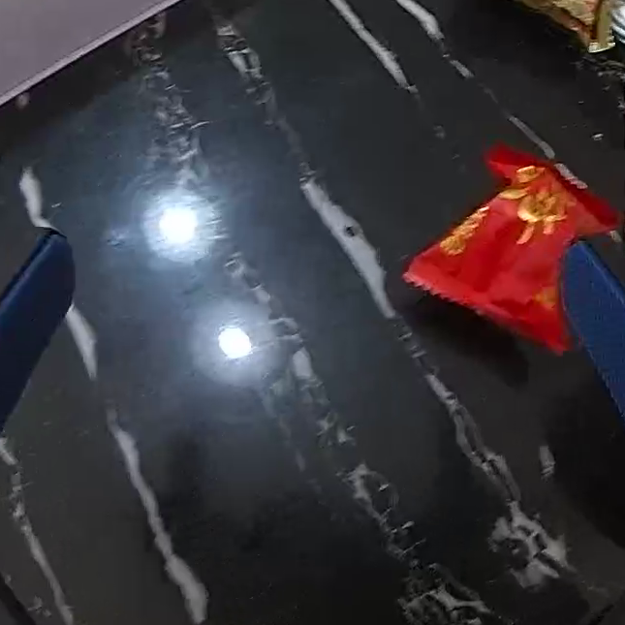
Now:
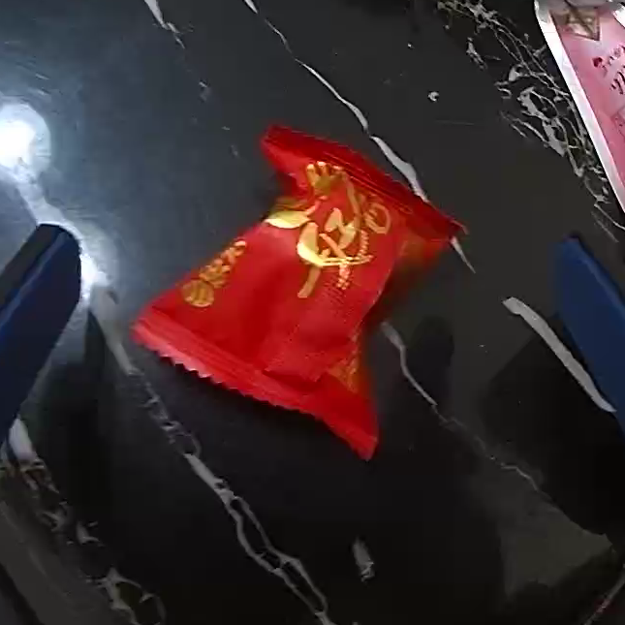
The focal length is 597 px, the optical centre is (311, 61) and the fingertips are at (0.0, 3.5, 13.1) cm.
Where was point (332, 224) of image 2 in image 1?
[541, 196]
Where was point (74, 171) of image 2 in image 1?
[351, 182]
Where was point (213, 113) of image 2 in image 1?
[447, 146]
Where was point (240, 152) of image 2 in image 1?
[468, 168]
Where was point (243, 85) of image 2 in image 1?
[468, 128]
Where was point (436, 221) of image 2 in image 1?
[602, 210]
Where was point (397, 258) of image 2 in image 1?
[578, 226]
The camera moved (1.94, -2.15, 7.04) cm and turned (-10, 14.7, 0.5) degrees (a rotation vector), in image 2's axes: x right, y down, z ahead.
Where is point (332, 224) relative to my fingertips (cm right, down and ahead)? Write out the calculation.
Match in image 1: (541, 196)
Lens distortion: noticeable, but triangulation still works here
Without the rotation = (541, 196) rotated by (10, -14.7, -0.5) degrees = (375, 83)
Disparity in y = 83 - 224 = -141 px
Pixels from centre = 83 - 61 = 22 px
Depth = (focal length * move down - pixels from centre * move ahead) / disparity = (597 * (-2.15) - 22 * 7.04) / (-141) = (-1283.55 - 154.88) / (-141) = -1438.43 / (-141) = 10.2 cm
Right of the camera = (x - centre x) * depth / focal length = (332 - 311) * 10.2 / 597 = 0.4 cm
Down from the camera = (y - centre y) * depth / focal length = (224 - 61) * 10.2 / 597 = 2.8 cm
Offset = (right, down, depth) - fingertips = (0.4, 2.8, 10.2) - (0.0, 3.5, 13.1) = (0.4, -0.7, -2.9) cm
If I closed now, would that point be between the fingertips? maybe
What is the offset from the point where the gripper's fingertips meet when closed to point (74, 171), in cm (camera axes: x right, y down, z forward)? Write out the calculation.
Match in image 1: (351, 182)
Lens distortion: too large to triangulate
Estimated depth ~ 14.1 cm
Right of the camera ~ -6.0 cm
Down from the camera ~ 2.8 cm
Offset = (right, down, depth) - fingertips = (-6.0, 2.8, 14.1) - (0.0, 3.5, 13.1) = (-6.0, -0.7, 1.0) cm
If I closed now, would that point be between the fingertips? no
